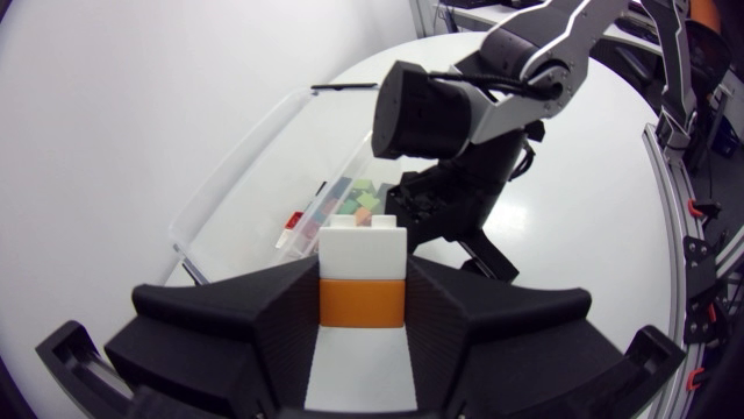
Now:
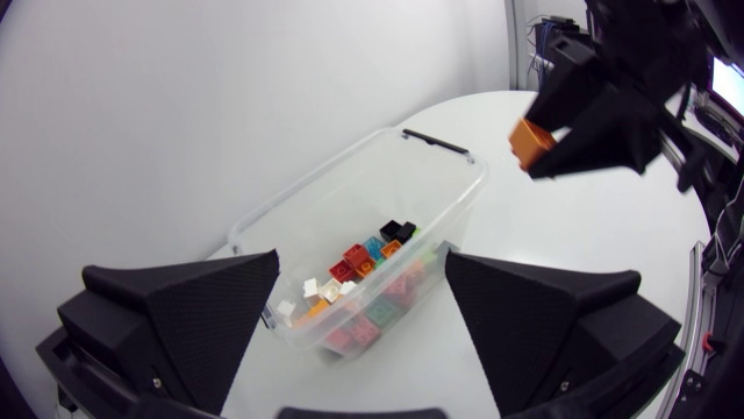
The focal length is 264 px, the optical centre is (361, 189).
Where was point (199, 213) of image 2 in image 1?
[143, 236]
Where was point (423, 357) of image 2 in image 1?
hidden
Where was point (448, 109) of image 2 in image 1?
[360, 70]
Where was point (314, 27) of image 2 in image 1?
[211, 21]
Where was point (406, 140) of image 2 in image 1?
[316, 96]
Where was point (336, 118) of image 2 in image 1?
[250, 104]
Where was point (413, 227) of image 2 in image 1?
[348, 181]
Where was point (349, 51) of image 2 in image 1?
[249, 37]
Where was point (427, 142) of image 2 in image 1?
[335, 90]
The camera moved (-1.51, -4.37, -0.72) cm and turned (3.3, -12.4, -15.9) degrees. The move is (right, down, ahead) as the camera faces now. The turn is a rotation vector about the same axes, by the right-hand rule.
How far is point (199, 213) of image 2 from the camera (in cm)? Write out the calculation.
Match in image 1: (143, 236)
Lens distortion: too large to triangulate
Depth by eye ≈ 50.1 cm
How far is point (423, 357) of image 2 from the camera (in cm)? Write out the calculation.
Match in image 1: hidden, so can't triangulate
Depth by eye ≈ 28.6 cm
